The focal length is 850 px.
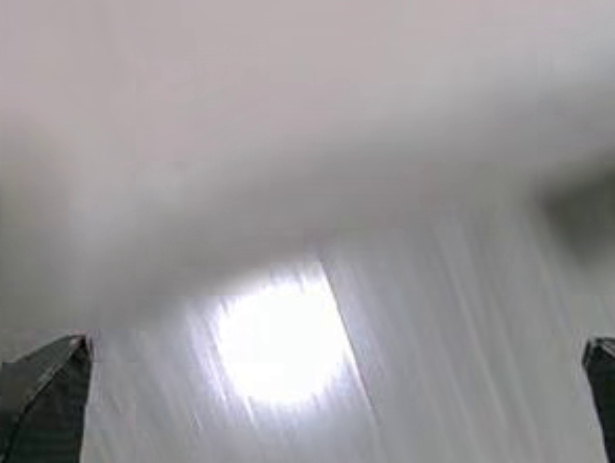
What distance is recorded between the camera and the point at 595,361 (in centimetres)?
11.2

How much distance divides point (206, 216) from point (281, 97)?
0.175 ft

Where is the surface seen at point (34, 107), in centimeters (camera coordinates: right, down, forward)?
(-7.3, -3.3, 22.5)

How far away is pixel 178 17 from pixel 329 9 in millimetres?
43

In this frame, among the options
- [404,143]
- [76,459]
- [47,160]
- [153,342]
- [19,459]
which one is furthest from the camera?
[153,342]

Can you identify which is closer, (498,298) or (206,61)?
(206,61)

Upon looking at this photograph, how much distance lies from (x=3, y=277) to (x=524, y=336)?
0.53 metres

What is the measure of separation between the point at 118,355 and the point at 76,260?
37.9cm

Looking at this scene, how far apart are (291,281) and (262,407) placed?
0.330 ft

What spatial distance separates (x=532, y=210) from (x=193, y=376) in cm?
31.1

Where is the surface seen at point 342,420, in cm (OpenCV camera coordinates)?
(2.7, 14.9, 66.6)

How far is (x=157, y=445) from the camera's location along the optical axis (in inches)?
24.93

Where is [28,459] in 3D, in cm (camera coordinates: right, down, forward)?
(-2.8, 2.3, 8.2)

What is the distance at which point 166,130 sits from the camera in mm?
237

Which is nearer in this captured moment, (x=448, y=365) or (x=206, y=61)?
(x=206, y=61)

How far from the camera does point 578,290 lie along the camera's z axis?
71.7 cm

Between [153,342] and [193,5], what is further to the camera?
[153,342]

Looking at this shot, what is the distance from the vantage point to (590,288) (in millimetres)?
719

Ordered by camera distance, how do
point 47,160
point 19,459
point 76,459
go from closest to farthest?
point 19,459 < point 76,459 < point 47,160

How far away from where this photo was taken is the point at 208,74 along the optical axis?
0.773 ft

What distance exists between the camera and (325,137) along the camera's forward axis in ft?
0.86

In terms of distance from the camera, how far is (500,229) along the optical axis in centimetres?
70.7

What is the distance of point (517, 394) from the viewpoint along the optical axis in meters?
0.70
